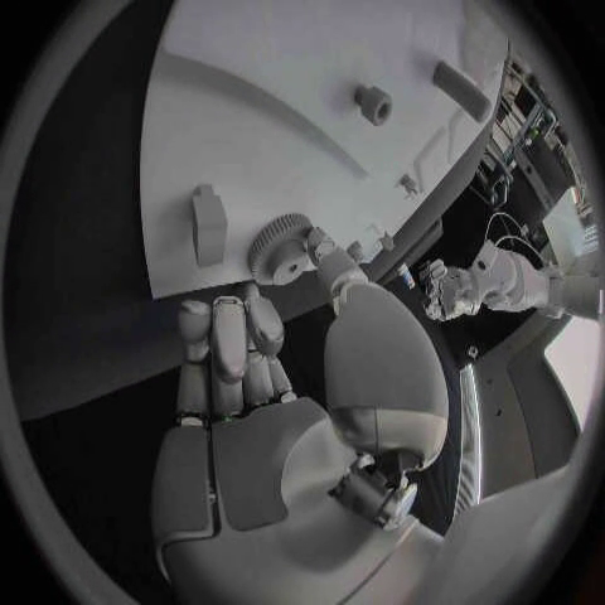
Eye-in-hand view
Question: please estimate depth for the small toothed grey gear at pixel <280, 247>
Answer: The distance from the camera to the small toothed grey gear at pixel <280, 247> comes out to 4.6 inches.

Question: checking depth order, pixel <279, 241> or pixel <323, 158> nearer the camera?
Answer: Checking pixel <279, 241> against pixel <323, 158>, the one with less depth is pixel <323, 158>.

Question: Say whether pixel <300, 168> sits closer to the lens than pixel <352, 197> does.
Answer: Yes

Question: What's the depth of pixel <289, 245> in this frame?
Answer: The camera is separated from pixel <289, 245> by 4.6 inches.

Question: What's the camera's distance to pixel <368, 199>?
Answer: Pixel <368, 199> appears at a camera distance of 6.0 inches.

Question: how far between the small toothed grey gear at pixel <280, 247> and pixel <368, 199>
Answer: In the real scene, the small toothed grey gear at pixel <280, 247> and pixel <368, 199> are separated by 4.2 inches, point to point.

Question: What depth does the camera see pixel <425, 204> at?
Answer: Pixel <425, 204> has a depth from the camera of 11.5 inches.

